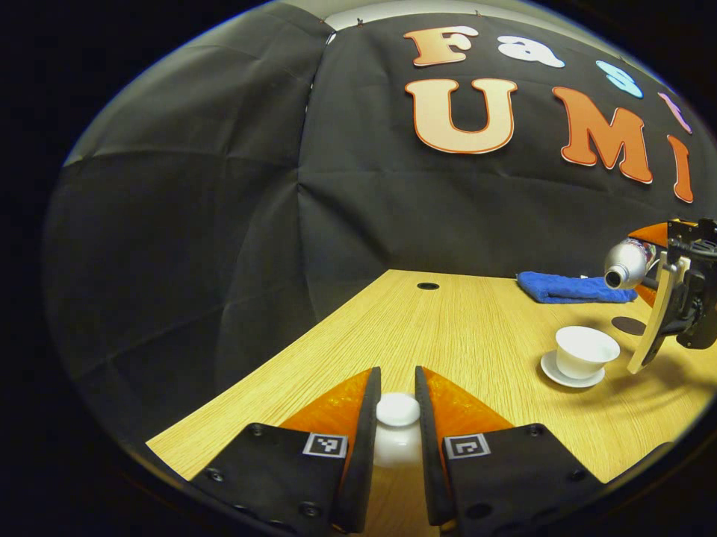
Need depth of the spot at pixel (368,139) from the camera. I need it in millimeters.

625 mm.

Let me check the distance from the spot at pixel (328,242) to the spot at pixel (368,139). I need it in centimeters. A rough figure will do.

38 cm.

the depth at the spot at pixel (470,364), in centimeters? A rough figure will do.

25 cm.

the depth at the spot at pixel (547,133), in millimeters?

397 mm.

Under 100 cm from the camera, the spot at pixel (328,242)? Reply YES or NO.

YES.

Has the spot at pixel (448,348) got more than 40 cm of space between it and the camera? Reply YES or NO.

NO.

